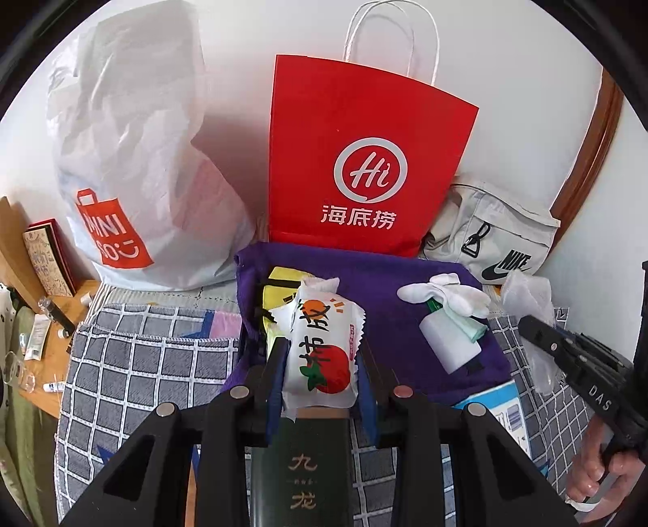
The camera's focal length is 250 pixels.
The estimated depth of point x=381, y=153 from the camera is 23.7 cm.
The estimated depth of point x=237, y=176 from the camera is 34.4 cm.
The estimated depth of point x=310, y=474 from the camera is 14.5 cm.
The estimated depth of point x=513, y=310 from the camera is 15.2 cm.
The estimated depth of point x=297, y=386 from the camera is 10.0 cm.
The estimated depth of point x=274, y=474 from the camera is 14.1 cm.
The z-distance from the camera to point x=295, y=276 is 30.3 cm.
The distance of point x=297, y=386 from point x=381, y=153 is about 23.9 cm.
